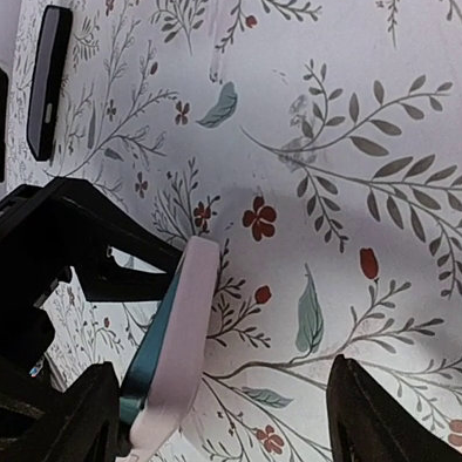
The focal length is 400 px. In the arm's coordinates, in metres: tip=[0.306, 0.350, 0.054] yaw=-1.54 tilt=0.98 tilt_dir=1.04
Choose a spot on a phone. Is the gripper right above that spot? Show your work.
Phone: at (56, 17)
Spot straight below the gripper: (332, 335)
Offset right in the picture ~ -0.266 m
Offset up in the picture ~ 0.206 m
Picture right, in the arm's axes = (cos(yaw), sin(yaw)) = (cos(-1.54), sin(-1.54)) = (0.031, -1.000)
Picture up, in the arm's axes = (-sin(yaw), cos(yaw)) = (1.000, 0.031)
Move = offset right * picture right + offset up * picture up = -0.266 * (0.031, -1.000) + 0.206 * (1.000, 0.031) = (0.198, 0.272) m
New position = tip + move = (0.306, 0.350) + (0.198, 0.272) = (0.504, 0.622) m
Distance to move = sqrt(0.198**2 + 0.272**2) = 0.336 m
Lined up (within 0.02 m)? 0.336 >= 0.02, so no
